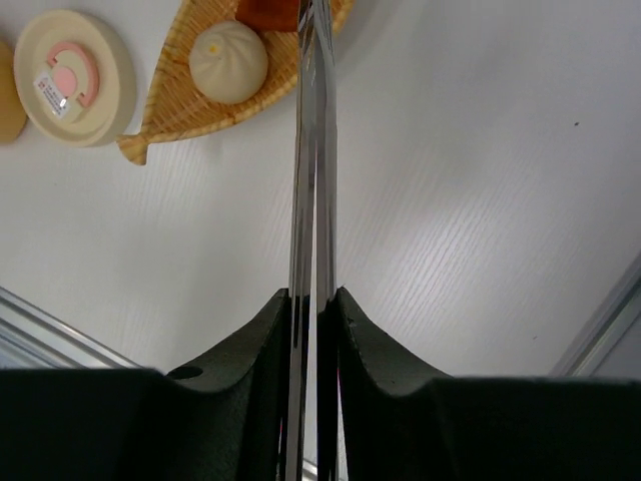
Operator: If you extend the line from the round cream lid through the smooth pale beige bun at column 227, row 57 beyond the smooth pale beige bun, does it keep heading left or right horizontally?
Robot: Right
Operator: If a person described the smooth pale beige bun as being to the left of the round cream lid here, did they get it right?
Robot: No
